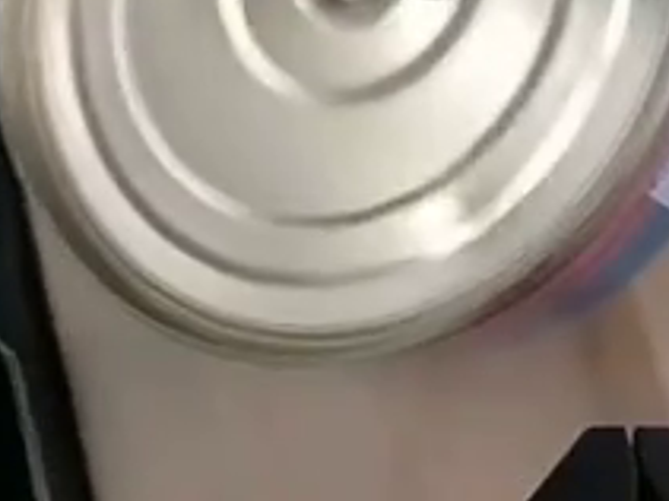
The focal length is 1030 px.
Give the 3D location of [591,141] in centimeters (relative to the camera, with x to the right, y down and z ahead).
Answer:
(2.7, -1.1, 10.5)

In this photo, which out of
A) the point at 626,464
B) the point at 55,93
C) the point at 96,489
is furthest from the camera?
the point at 96,489

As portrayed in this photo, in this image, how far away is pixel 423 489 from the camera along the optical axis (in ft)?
0.477

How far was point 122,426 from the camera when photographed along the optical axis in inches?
6.83

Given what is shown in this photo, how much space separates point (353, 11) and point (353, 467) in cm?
6.7

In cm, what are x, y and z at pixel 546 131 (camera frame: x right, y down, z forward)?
(2.3, -1.3, 10.8)

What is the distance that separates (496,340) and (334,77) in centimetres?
4.5

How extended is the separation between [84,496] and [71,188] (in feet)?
0.215

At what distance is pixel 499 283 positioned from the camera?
10.8cm

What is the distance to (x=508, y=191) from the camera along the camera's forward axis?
4.30 inches

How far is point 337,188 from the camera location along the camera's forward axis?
118mm

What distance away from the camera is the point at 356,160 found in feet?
0.387

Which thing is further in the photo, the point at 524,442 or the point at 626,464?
the point at 524,442

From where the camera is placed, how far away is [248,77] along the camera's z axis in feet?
0.410

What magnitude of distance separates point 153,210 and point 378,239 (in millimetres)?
28

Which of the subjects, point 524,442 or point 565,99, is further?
point 524,442

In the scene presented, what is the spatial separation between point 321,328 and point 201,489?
0.197 feet

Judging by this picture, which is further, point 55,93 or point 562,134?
point 55,93

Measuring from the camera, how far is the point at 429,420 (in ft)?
0.480

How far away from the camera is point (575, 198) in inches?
4.13

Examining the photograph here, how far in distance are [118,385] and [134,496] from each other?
0.018 metres

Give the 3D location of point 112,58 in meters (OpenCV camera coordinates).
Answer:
(-0.025, -0.023, 0.131)

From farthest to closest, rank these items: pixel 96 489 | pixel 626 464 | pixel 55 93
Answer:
1. pixel 96 489
2. pixel 55 93
3. pixel 626 464
